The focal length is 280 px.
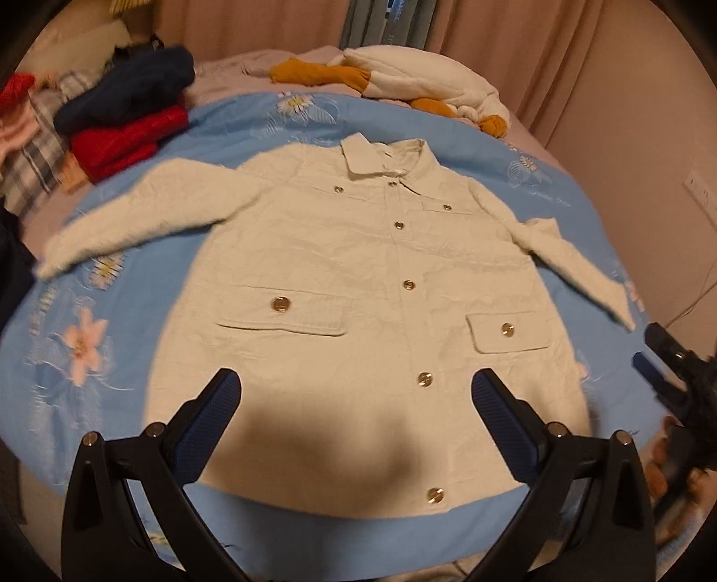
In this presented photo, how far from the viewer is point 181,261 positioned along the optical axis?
0.898ft

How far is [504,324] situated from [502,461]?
160 millimetres

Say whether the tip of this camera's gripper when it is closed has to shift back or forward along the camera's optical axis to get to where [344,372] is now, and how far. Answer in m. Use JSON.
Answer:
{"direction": "forward", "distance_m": 0.101}

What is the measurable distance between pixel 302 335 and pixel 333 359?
36mm

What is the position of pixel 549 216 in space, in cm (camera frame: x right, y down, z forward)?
(45.8, -19.0, 52.9)

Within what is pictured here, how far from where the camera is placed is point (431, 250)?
0.353m

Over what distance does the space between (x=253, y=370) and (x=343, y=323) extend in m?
0.094

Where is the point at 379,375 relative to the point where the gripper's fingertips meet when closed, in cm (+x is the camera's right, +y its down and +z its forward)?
(1.8, 3.5, 10.4)

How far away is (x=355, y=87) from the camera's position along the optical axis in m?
0.582

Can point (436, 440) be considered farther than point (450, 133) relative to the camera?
No

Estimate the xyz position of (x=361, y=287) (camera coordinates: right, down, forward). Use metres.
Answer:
(0.004, -0.009, 0.292)

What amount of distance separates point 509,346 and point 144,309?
0.406 metres

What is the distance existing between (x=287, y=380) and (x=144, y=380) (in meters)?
0.143

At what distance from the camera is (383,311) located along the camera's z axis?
0.278 meters

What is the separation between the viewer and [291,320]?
0.251 m

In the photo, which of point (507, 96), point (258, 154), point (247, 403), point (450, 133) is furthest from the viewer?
point (507, 96)

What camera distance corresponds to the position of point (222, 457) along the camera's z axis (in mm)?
168

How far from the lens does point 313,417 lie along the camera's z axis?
0.669 ft

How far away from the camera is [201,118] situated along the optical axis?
0.452m

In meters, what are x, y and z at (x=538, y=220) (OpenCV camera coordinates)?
(0.342, -0.143, 0.429)

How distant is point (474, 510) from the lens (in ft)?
0.567

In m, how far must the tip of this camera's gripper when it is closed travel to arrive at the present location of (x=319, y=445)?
0.106

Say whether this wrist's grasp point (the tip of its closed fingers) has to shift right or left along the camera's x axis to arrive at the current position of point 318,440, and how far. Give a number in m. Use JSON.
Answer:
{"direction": "left", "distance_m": 0.031}

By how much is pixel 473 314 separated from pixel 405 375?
11.8 cm

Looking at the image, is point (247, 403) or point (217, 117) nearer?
point (247, 403)

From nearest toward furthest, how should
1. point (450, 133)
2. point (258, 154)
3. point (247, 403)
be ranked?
point (247, 403) → point (258, 154) → point (450, 133)

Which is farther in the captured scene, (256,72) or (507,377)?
(256,72)
